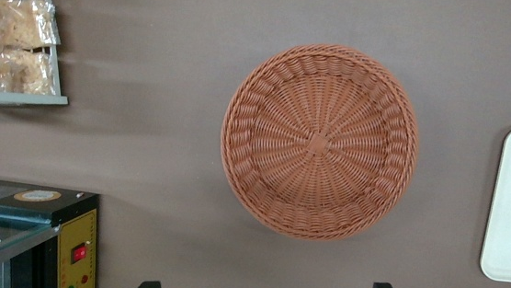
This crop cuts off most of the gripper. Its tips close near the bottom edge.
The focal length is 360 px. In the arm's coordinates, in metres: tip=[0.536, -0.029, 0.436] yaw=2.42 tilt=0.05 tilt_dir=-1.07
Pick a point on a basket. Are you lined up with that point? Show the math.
Basket: pixel (319, 141)
Spot straight below the gripper: (301, 167)
Gap right in the image: about 0.030 m
Gap up in the image: about 0.042 m
Image right, in the arm's axes = (cos(yaw), sin(yaw)) = (cos(2.42), sin(2.42)) = (-0.751, 0.661)
Image up, in the arm's axes = (-sin(yaw), cos(yaw)) = (-0.661, -0.751)
Move = gap right * image right + gap up * image up = 0.030 * (-0.751, 0.661) + 0.042 * (-0.661, -0.751) = (-0.050, -0.012) m
New position = tip + move = (0.536, -0.029) + (-0.050, -0.012) = (0.486, -0.041) m
Distance to move = sqrt((-0.050)^2 + (-0.012)^2) = 0.051 m
Lined up (within 0.02 m)? 0.051 >= 0.02, so no
